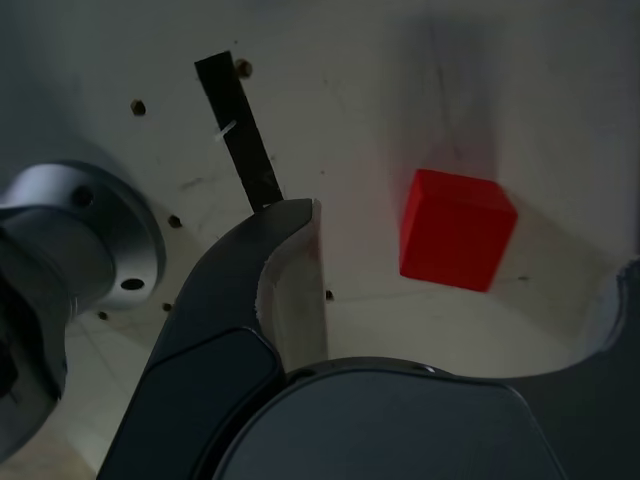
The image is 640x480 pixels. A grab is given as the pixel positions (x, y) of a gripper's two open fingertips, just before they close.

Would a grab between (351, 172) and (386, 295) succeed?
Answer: No

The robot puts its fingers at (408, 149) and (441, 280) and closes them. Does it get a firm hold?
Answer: Yes

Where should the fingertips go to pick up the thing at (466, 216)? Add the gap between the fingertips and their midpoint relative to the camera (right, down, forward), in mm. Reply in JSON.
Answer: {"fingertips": [[432, 286], [470, 136]], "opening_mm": 80, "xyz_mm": [64, -11, 189]}

